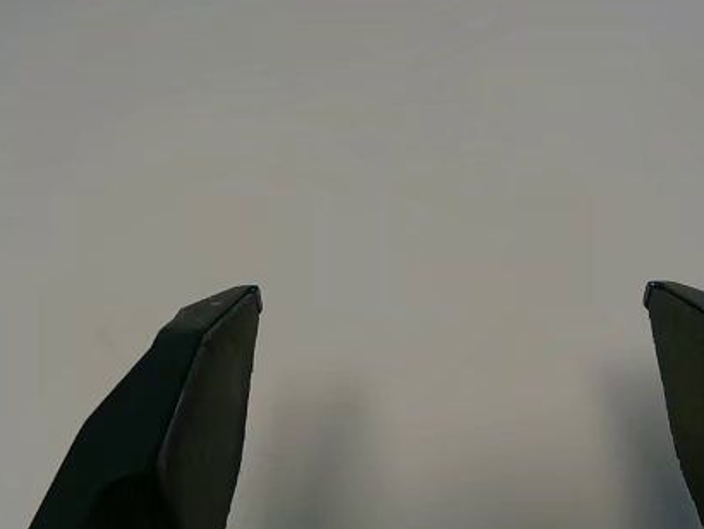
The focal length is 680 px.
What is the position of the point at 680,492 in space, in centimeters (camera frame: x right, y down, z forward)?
(6.4, 4.4, 12.6)

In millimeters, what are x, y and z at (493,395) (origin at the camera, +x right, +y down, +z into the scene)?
(32, 30, 152)

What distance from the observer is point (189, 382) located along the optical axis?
88 millimetres

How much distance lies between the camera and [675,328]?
105mm

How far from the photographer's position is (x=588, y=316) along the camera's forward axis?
0.162 metres

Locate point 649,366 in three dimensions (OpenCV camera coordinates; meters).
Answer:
(0.067, 0.023, 0.148)

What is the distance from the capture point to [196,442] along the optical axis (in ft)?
0.289

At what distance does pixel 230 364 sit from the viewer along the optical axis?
4.11 inches

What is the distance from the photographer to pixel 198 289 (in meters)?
0.200

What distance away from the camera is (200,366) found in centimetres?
9.1

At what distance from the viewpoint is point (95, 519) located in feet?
0.234

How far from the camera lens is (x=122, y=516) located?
76 millimetres
